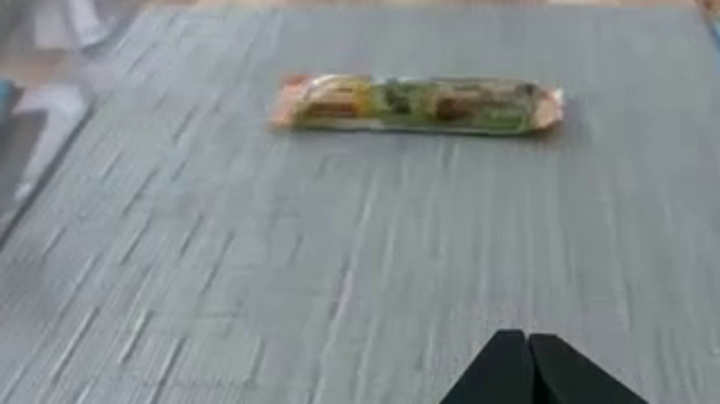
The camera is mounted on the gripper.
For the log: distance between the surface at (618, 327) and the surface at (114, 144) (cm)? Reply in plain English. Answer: Approximately 24.9 centimetres.
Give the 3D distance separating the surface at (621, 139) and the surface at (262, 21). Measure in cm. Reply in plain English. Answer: Close to 24.0 centimetres.
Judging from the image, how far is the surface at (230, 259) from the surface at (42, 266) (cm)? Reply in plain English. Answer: My estimate is 7.3 centimetres.
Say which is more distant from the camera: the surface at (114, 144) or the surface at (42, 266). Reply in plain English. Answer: It's the surface at (114, 144).
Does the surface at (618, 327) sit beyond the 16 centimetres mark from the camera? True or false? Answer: True
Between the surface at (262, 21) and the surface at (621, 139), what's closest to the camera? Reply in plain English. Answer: The surface at (621, 139), by the look of it.
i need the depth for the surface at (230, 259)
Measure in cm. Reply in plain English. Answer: Its depth is about 29.1 centimetres.
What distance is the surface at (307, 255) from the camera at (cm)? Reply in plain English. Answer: The depth is 28.8 centimetres.
